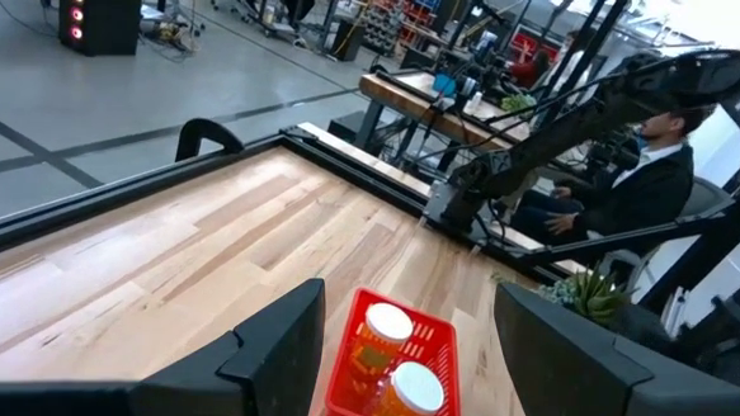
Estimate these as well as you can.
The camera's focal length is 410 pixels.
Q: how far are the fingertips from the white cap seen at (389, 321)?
Distance is 28.5 cm.
